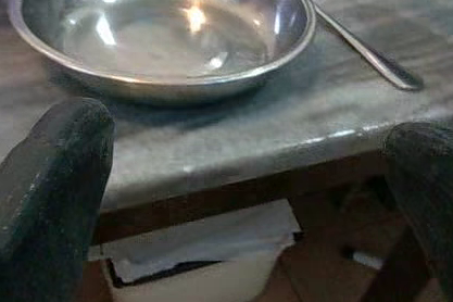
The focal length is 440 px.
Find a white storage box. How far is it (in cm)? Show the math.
Pixel: (174, 275)
Opposite edges: (112, 293), (293, 243)
Span in the image = √((293 − 112)² + (293 − 243)²) = 188 px
Physical span ≈ 29.4 cm
Distance = focal length × physical span ÷ span in the image = 440 × 29.4 ÷ 188 = 68.8 cm
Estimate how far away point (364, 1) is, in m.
0.314
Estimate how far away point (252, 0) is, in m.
0.272
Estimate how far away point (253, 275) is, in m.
0.766
